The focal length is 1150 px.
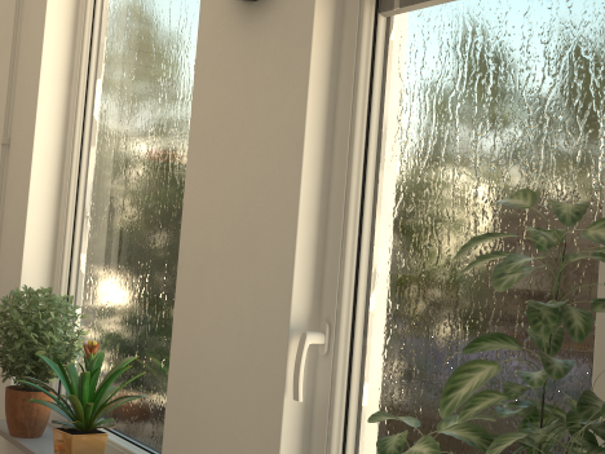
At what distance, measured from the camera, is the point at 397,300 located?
2531mm

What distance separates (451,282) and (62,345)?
7.73 feet

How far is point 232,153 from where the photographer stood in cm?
303

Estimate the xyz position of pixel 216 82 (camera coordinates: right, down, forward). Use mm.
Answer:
(-238, -401, 3152)

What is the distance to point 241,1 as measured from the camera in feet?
10.0

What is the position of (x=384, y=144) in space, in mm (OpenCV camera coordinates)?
(187, -190, 2619)

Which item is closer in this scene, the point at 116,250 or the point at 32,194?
the point at 116,250

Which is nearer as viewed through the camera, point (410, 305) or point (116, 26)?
point (410, 305)

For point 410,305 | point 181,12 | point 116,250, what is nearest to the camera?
point 410,305

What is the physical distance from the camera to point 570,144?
2091 mm

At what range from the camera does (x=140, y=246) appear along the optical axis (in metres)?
4.01

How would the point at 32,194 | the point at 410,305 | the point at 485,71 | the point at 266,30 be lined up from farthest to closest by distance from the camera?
the point at 32,194 → the point at 266,30 → the point at 410,305 → the point at 485,71

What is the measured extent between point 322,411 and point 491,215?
0.70 metres

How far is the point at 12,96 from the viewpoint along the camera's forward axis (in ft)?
16.3

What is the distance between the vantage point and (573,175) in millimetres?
2080

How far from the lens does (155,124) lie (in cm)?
397

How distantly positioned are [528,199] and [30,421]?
3.12 m

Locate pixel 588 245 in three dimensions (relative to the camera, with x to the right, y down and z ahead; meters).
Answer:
(0.50, 0.03, 2.04)

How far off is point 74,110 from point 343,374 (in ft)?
7.80

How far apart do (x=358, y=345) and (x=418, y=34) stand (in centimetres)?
72

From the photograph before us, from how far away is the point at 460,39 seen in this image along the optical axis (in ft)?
7.86

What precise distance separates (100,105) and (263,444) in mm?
2113

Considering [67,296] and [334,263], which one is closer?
[334,263]
